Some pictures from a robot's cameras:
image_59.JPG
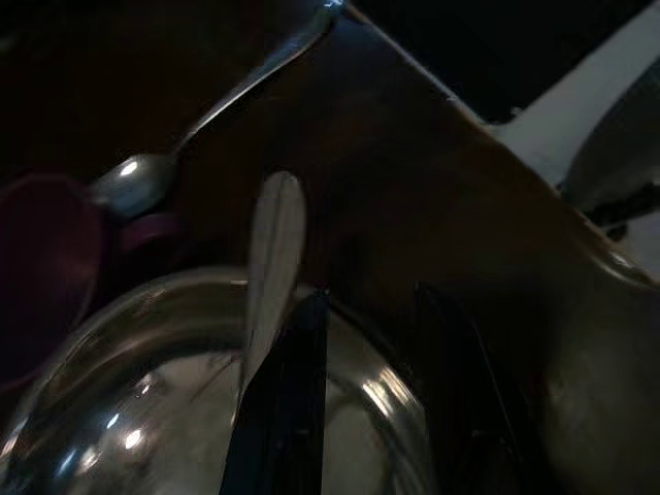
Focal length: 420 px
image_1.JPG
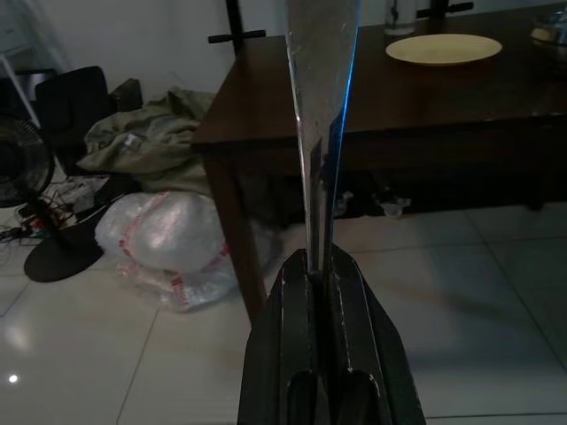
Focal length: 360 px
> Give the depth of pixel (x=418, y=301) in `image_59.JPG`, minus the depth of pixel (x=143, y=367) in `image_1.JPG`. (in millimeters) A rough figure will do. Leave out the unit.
-827
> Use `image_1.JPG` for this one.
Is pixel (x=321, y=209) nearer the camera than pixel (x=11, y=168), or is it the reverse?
pixel (x=321, y=209)
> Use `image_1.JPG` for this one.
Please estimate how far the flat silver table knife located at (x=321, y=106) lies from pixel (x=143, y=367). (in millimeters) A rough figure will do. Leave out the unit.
1027
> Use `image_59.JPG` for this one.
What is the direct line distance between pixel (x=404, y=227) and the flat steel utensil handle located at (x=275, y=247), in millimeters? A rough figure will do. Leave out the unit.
92
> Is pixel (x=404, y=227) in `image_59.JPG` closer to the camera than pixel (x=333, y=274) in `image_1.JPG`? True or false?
False.
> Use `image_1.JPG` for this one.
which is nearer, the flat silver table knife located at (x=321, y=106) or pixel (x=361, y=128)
flat silver table knife located at (x=321, y=106)
